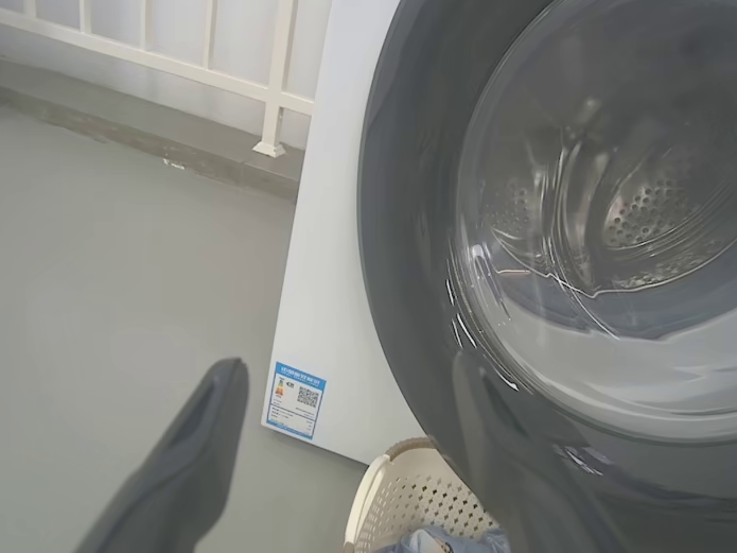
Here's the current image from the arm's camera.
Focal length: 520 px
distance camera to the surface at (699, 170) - 46cm
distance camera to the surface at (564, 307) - 54cm
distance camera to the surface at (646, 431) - 54cm
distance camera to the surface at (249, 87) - 130cm
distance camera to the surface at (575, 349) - 55cm
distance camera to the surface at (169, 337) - 83cm
